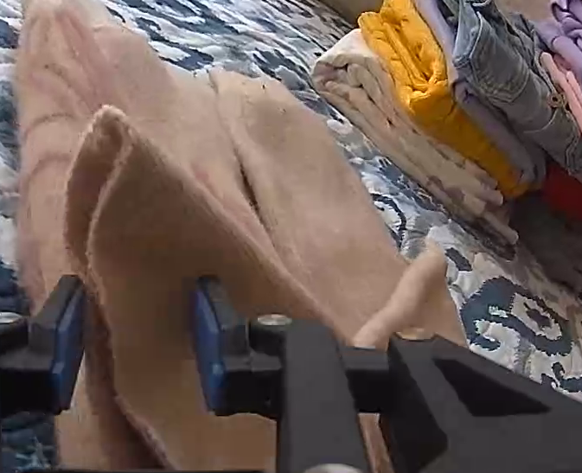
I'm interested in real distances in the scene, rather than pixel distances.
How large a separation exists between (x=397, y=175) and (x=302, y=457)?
515 mm

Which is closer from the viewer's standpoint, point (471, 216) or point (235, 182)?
point (235, 182)

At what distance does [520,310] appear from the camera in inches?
20.48

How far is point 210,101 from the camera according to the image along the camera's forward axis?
36.3cm

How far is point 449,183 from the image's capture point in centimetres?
60.2

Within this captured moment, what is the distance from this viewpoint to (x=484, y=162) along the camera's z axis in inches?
23.69

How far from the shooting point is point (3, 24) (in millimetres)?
306

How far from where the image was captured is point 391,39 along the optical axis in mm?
630

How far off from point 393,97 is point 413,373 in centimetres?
52.9

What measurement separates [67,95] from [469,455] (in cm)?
22.1

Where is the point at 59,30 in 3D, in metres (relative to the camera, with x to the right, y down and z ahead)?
(-0.102, -0.092, 0.265)

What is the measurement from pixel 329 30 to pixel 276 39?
25.4cm

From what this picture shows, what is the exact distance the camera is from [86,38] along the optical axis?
28.1 centimetres

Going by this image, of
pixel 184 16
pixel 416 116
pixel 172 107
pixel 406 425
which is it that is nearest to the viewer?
pixel 406 425

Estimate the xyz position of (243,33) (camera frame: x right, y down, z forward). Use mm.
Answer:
(-40, -181, 557)

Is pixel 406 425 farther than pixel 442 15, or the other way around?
pixel 442 15

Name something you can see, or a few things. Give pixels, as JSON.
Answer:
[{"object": "beige fleece garment", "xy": [184, 174]}]

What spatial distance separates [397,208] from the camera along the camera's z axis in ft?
1.65
